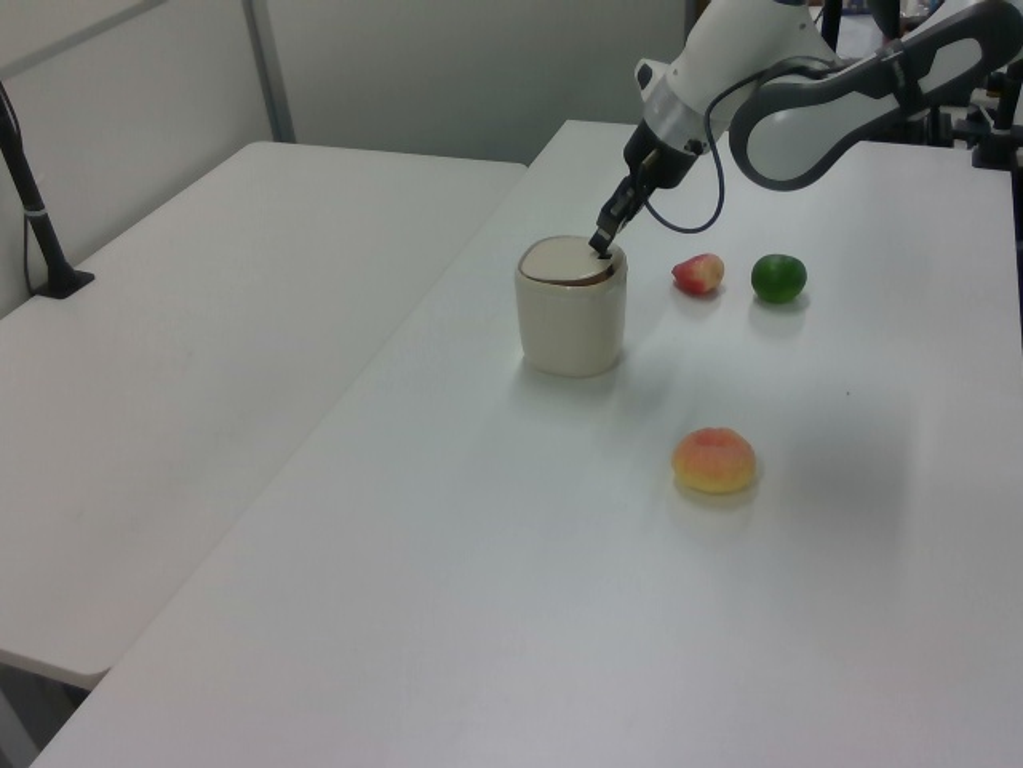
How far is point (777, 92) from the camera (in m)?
0.890
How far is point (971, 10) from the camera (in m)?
0.812
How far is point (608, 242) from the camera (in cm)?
116.9
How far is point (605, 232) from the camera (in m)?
1.158
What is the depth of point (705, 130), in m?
1.010
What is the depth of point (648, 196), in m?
1.100
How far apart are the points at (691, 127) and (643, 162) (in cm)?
7.1
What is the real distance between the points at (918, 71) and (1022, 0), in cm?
9.3
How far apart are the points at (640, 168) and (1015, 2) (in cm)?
38.6
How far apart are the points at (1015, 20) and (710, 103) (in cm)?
28.2
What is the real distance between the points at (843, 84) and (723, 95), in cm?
14.6
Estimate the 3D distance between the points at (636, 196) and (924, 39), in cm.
34.0
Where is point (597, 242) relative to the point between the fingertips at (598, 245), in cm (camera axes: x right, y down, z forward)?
-0.3, -0.1, -1.7
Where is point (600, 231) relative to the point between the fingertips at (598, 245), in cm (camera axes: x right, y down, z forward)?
-0.1, -1.3, -2.9
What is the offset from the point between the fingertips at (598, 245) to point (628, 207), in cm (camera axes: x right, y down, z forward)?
2.7, -3.2, -8.2
